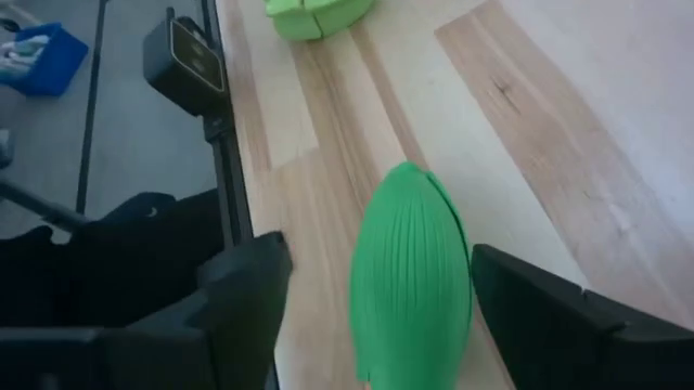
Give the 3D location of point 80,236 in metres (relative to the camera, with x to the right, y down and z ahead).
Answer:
(-0.478, 0.068, 0.626)

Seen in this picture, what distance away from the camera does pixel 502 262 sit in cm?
8.9

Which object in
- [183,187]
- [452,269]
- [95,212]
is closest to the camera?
[452,269]

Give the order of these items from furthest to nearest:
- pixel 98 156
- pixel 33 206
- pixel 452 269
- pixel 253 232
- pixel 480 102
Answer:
pixel 98 156 > pixel 33 206 > pixel 253 232 > pixel 480 102 > pixel 452 269

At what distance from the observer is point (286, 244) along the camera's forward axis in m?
0.192

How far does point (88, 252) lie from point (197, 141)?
1.023m

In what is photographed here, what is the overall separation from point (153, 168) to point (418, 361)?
175.6 centimetres

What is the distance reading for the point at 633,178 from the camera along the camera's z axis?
0.139 meters

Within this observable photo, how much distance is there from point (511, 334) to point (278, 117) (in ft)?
0.615

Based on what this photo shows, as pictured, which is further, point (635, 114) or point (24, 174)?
point (24, 174)

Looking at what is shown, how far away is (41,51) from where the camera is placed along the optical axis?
218.2cm

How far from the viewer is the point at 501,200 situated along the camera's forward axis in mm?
156

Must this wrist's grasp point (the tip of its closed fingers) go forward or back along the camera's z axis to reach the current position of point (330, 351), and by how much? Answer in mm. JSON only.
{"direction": "forward", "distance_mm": 54}

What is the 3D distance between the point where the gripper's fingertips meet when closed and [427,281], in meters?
0.016

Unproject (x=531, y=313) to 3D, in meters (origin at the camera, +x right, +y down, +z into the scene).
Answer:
(0.040, 0.025, 0.077)

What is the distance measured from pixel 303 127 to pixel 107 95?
228.1cm

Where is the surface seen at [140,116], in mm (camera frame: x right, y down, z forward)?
(-1056, -421, 1788)

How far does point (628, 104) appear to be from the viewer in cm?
14.9

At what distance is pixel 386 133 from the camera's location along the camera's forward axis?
0.628 feet

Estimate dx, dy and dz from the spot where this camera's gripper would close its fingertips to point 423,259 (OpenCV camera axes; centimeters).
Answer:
(1.4, 0.1, 0.3)

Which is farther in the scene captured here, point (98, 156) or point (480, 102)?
point (98, 156)

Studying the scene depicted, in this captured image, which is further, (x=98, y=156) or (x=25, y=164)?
(x=25, y=164)

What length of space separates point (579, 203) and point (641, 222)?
0.83 inches

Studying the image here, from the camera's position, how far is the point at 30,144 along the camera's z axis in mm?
2151

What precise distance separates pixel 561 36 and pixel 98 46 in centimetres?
285.2

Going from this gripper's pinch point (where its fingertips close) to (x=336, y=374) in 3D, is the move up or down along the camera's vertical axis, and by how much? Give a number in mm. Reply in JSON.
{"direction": "down", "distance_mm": 61}

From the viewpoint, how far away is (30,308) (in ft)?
1.550
